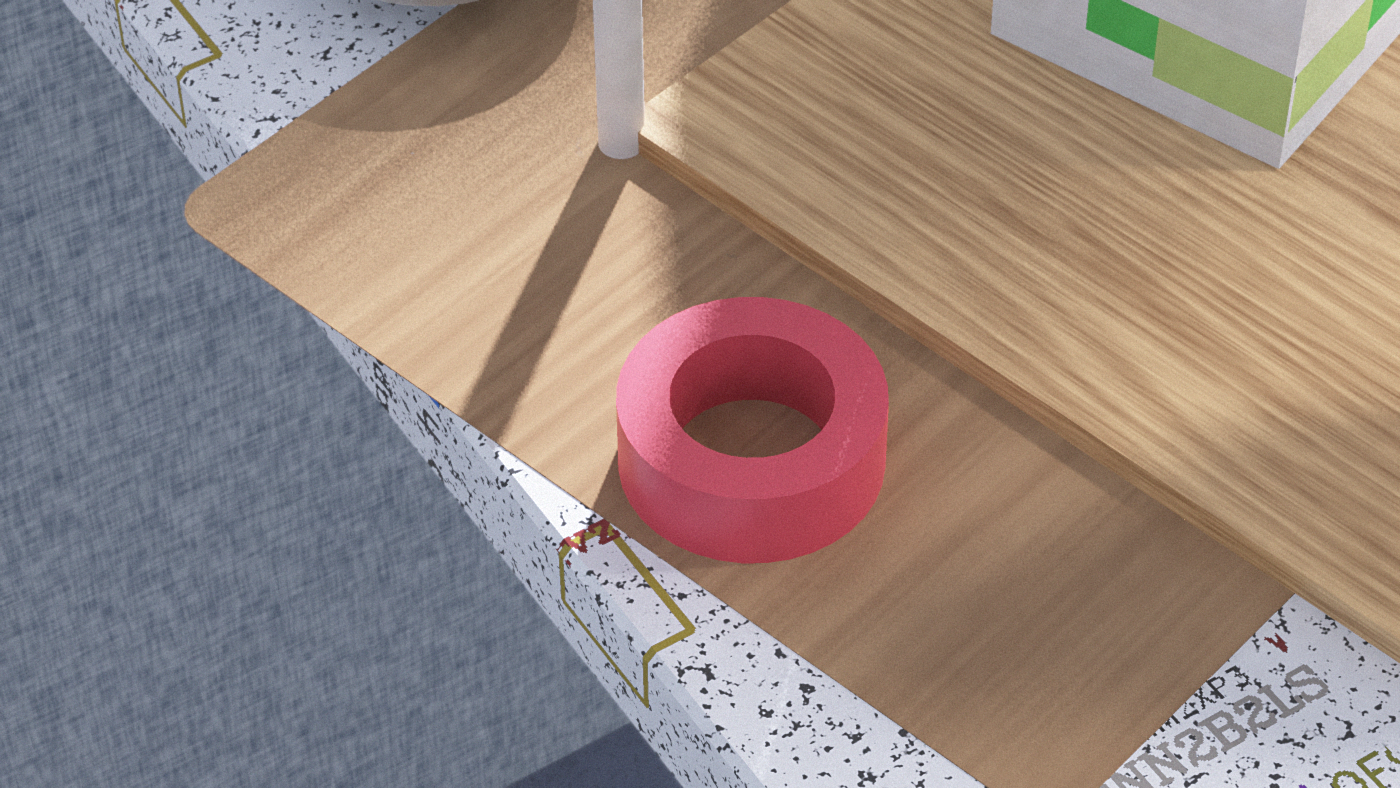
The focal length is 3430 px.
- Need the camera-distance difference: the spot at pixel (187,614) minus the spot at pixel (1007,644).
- From the camera, the spot at pixel (187,614) is more distant than the spot at pixel (1007,644) by 87.1 centimetres.
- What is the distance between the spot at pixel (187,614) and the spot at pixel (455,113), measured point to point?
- The estimated distance from the spot at pixel (455,113) to the spot at pixel (187,614) is 80.8 centimetres.
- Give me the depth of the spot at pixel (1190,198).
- The picture puts the spot at pixel (1190,198) at a depth of 71.4 centimetres.
